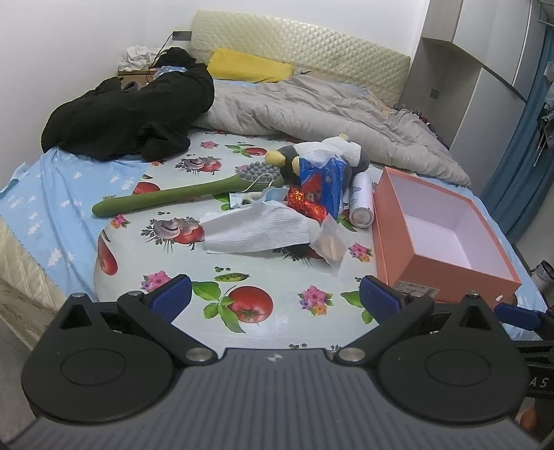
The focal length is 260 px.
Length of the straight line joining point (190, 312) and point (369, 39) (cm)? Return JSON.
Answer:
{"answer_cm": 230.9}
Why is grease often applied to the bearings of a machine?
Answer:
Grease reduces friction and wear between the moving parts.
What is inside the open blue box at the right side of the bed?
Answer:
The box is reddish-brown, not blue, and looks empty.
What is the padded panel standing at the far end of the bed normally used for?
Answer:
Leaning against while sitting up in bed
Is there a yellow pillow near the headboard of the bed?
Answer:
Yes, a yellow pillow lies by the headboard.
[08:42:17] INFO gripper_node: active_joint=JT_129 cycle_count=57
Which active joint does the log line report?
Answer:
The log line reports the active joint as JT_129.
